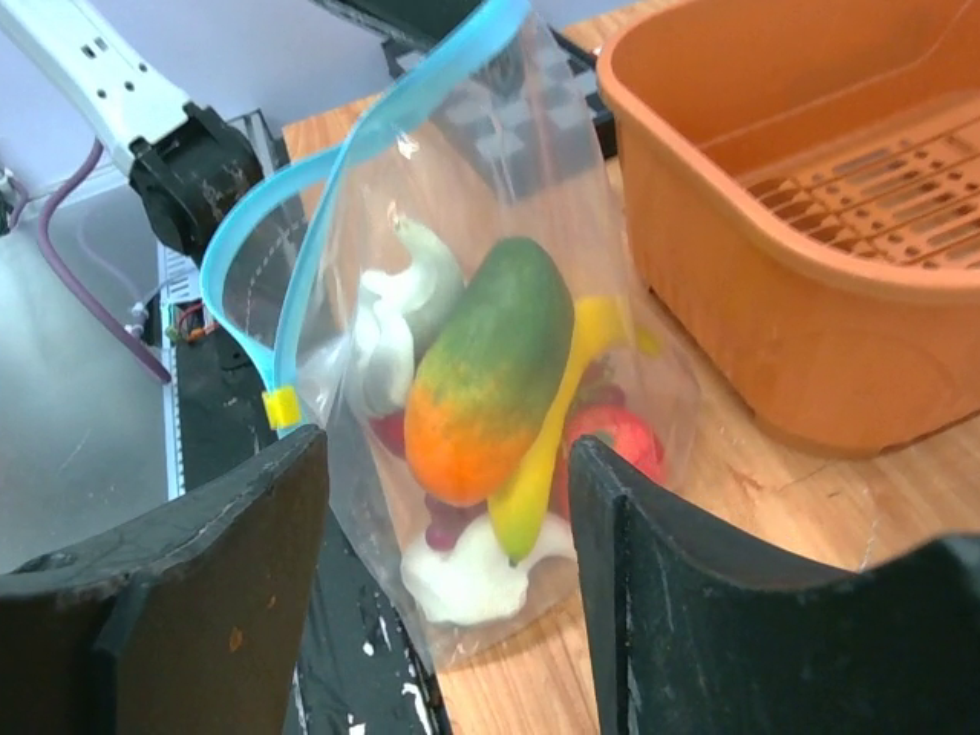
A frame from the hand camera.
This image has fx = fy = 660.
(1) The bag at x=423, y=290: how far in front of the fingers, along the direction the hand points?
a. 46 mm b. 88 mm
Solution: b
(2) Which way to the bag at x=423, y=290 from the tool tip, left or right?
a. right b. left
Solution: b
